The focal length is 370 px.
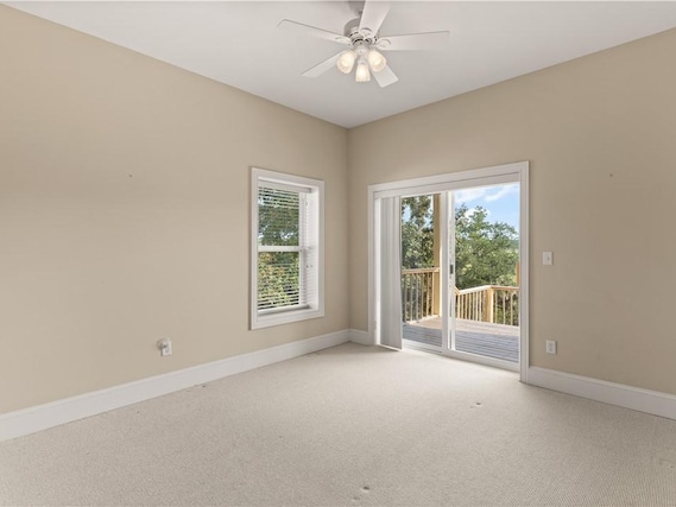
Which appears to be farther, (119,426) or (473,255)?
(473,255)

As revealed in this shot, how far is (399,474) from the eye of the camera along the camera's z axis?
2030 millimetres

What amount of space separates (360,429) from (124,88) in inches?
123

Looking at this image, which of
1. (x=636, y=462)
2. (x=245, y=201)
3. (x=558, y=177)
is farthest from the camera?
(x=245, y=201)

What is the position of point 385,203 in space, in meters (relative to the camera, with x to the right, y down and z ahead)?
(0.60, -0.62, 4.61)

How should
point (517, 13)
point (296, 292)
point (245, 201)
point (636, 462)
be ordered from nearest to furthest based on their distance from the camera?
point (636, 462), point (517, 13), point (245, 201), point (296, 292)

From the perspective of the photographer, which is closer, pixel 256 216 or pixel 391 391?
pixel 391 391

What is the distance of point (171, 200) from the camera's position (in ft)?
10.7

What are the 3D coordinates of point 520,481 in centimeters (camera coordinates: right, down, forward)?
(97, 121, 194)

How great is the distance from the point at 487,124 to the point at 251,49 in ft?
7.43

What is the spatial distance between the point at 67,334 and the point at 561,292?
153 inches

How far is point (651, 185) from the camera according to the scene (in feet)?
8.74

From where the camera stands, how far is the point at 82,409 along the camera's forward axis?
9.17 feet

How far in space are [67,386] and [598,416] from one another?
384cm

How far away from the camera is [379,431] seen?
250 centimetres

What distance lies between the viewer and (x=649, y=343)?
2688 mm

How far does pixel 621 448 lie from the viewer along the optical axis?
7.29 feet

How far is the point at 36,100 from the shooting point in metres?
2.61

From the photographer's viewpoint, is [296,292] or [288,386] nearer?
[288,386]

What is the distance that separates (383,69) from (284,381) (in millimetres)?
2733

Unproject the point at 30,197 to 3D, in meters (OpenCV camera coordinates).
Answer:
(-2.05, -0.37, 2.58)

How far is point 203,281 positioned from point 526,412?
291 centimetres

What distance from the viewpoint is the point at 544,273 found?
323 cm
